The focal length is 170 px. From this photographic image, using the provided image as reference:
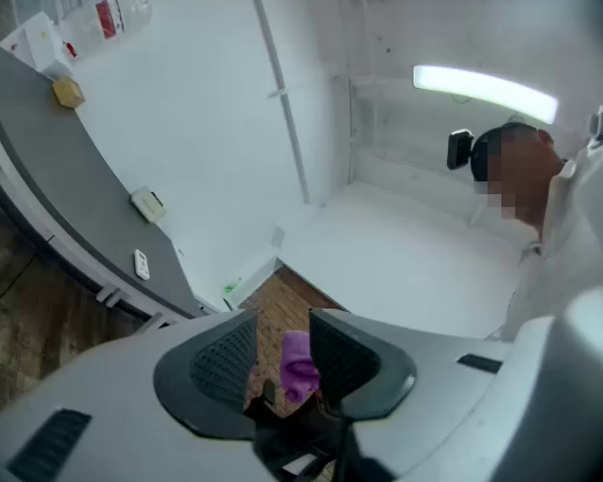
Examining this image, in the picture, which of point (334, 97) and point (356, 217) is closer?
point (334, 97)

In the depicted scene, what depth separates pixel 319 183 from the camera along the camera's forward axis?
1989 mm

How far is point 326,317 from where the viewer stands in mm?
103

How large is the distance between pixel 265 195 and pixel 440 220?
207.4cm

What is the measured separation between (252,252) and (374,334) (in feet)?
5.873

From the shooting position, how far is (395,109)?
154.2 centimetres

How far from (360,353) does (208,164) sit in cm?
132.8

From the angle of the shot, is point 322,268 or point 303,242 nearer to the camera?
point 322,268

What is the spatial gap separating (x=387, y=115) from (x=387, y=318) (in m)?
2.125

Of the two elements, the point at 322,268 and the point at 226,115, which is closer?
the point at 226,115

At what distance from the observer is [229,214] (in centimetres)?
137.5

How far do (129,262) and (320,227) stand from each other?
6.159 feet

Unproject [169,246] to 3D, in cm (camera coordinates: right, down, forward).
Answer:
(-83.4, 5.0, 92.9)

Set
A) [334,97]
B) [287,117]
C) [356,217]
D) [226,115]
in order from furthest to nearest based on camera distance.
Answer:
[356,217], [334,97], [287,117], [226,115]

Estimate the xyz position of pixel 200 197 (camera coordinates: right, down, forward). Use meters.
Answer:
(-0.736, -0.316, 1.121)

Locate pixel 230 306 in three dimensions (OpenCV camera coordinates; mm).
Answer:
(-554, 535, 1286)

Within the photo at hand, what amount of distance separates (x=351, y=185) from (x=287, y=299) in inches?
72.91

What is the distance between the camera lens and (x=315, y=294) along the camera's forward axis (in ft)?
5.682

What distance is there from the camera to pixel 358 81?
1526 millimetres

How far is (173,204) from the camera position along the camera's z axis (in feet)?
3.276

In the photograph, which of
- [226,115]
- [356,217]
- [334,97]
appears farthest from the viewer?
[356,217]

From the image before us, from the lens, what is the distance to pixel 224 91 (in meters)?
0.862

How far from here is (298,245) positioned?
196.9cm
